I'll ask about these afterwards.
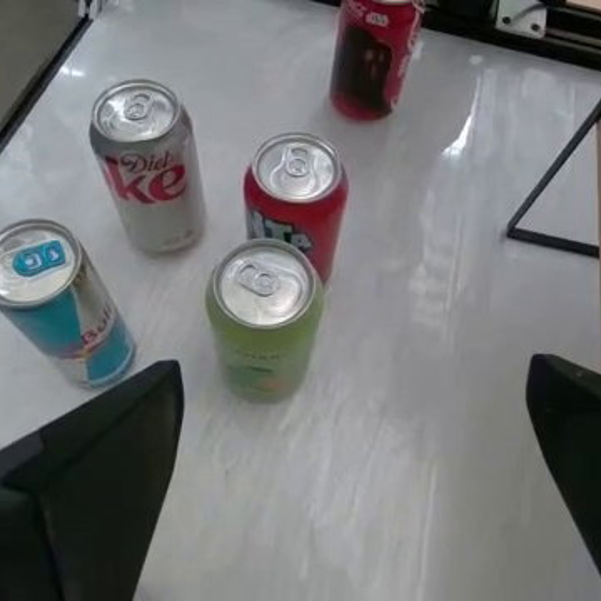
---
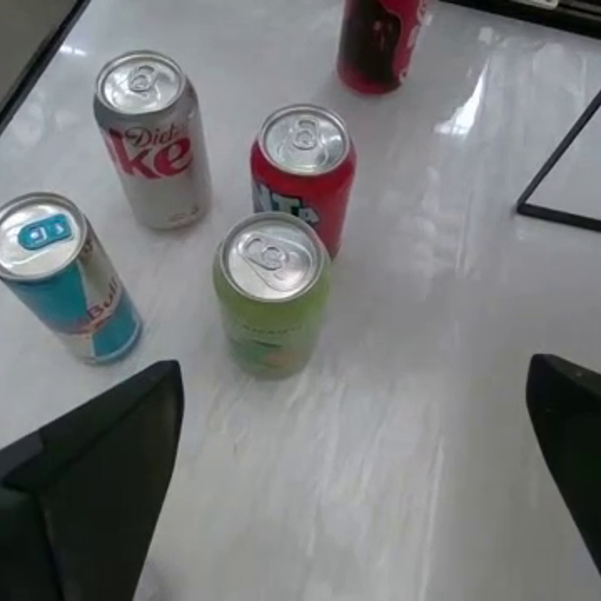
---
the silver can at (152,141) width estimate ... 6.1 centimeters.
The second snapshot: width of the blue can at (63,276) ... 5.3 centimeters.
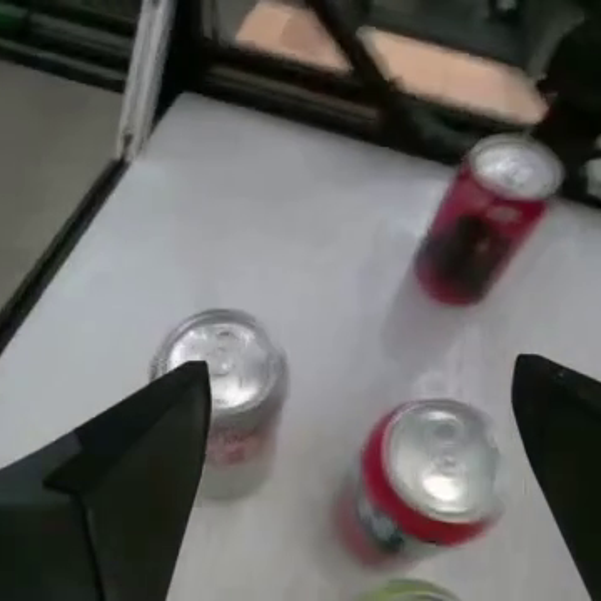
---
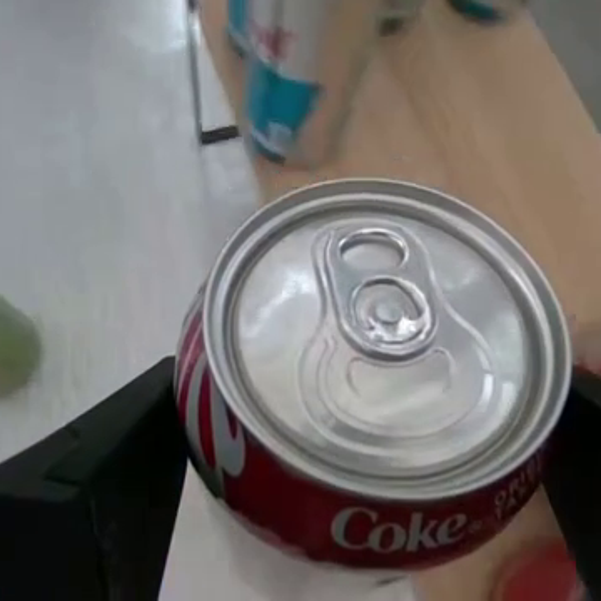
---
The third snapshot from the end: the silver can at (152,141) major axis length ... 12.8 centimeters.
